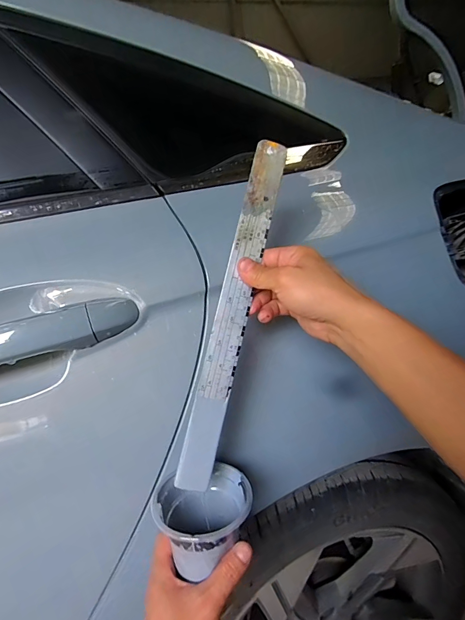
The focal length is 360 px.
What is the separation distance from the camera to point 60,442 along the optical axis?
1265 mm

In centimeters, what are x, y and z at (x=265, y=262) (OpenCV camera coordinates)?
(3.3, -4.8, 35.6)

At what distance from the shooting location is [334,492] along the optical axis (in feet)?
1.76

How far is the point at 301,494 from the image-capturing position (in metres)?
0.53

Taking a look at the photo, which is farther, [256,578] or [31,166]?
[256,578]

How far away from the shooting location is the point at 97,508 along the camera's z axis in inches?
50.99

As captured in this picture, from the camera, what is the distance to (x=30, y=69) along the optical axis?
432 millimetres

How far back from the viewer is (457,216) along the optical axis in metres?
0.54

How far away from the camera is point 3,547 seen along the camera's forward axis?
1.12m

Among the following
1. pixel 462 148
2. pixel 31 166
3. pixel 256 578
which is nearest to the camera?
pixel 31 166

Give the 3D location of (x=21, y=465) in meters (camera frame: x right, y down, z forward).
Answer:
(-0.714, 0.523, 1.201)

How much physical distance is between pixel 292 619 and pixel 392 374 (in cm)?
51.4

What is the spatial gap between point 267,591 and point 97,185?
61.4 cm

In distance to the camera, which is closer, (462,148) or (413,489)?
(413,489)

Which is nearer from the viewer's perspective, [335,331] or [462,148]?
[335,331]

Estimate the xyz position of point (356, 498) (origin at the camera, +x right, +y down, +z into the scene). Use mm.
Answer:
(187, 285, 539)

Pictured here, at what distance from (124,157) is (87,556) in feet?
4.35

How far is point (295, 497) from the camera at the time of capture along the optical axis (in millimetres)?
531

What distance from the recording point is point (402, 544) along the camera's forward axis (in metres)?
0.61

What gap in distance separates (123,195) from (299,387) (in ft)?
1.10

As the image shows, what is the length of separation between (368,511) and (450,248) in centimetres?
42.0

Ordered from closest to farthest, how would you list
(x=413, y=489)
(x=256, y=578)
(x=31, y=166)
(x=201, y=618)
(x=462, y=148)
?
(x=201, y=618)
(x=31, y=166)
(x=256, y=578)
(x=413, y=489)
(x=462, y=148)

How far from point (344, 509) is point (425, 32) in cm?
95.4
